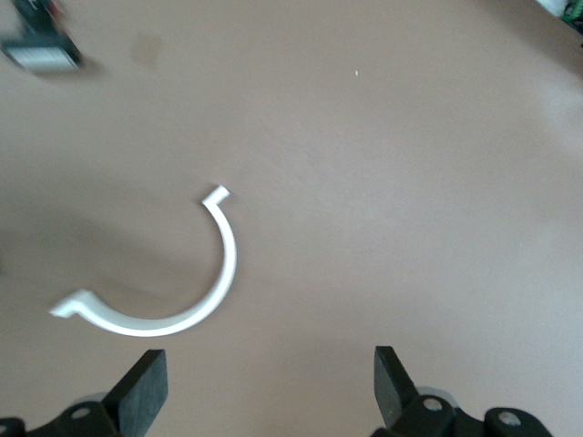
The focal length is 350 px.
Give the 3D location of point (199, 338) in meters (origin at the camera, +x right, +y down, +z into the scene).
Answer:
(-0.103, 0.125, 0.380)

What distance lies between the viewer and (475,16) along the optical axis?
41.2 centimetres

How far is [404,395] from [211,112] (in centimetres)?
31.3

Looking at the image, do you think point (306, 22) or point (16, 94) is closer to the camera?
point (16, 94)

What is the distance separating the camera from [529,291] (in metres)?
0.49

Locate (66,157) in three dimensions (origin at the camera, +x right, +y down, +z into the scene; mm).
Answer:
(-212, -61, 324)

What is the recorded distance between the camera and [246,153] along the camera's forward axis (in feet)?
1.20

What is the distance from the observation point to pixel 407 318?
0.45 meters

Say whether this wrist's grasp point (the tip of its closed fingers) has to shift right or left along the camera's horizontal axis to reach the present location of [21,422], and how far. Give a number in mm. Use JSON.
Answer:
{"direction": "left", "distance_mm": 67}

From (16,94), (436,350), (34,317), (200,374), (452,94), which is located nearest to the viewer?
(16,94)

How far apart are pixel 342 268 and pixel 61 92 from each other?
331 mm

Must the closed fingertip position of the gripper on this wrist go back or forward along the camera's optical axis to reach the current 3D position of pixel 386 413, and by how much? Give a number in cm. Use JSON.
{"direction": "back", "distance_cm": 3.4}

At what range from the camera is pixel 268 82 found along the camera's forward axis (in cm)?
36.2

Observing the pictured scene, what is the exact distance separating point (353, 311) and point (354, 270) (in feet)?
0.17

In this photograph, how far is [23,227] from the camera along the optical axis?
1.060ft

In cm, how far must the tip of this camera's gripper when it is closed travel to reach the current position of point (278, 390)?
28.4

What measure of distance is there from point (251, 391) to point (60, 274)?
0.24 metres

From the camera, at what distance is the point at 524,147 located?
1.496 feet

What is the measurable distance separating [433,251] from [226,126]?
0.29 m

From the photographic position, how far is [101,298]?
349 millimetres

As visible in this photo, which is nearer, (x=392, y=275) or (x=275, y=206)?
(x=275, y=206)

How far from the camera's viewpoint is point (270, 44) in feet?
1.17

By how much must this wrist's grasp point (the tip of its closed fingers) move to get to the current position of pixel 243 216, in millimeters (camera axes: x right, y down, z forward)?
(-43, -69, 211)

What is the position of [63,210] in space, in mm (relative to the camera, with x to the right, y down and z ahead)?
(-218, -11, 330)

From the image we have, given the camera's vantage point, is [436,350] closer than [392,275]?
No

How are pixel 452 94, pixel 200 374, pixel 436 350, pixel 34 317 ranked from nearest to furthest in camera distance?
1. pixel 34 317
2. pixel 200 374
3. pixel 452 94
4. pixel 436 350

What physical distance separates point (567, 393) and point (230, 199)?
0.59 metres
